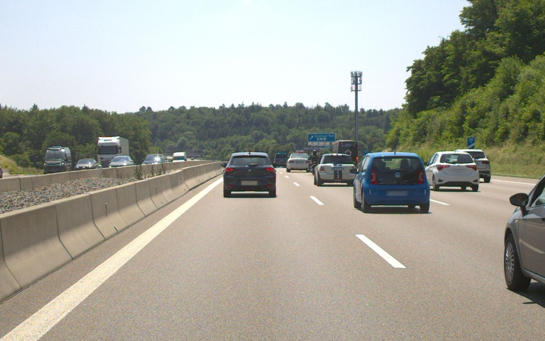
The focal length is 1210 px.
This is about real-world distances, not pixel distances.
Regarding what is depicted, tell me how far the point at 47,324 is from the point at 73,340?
917mm

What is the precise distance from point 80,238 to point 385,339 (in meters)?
8.01

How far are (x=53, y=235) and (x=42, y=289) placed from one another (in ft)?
7.23

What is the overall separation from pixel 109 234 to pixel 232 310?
8455 millimetres

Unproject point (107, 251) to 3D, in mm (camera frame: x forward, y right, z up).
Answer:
(17525, -2388, -1164)

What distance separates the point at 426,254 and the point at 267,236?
3.96m

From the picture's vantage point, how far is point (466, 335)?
9.85m

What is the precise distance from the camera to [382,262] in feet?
52.4

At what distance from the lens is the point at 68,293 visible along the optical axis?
12529 mm

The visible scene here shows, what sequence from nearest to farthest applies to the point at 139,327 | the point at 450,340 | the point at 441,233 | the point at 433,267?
1. the point at 450,340
2. the point at 139,327
3. the point at 433,267
4. the point at 441,233

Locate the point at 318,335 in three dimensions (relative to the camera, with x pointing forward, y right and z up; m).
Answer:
(9.81, 0.37, -1.33)

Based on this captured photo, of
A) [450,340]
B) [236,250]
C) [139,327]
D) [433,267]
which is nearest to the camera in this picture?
[450,340]

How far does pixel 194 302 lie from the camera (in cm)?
1176

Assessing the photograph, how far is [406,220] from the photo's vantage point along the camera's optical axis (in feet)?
83.9

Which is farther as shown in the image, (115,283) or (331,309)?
(115,283)

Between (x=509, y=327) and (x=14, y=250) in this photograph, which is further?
(x=14, y=250)

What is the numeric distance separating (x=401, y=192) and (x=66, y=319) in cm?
1748

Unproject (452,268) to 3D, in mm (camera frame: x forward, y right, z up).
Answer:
(15374, 2295, -1232)

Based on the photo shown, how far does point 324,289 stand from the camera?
516 inches

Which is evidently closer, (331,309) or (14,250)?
(331,309)

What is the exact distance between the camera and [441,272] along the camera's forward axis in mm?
14664

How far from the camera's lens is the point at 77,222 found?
17014mm

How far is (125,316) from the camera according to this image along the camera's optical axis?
1090 centimetres
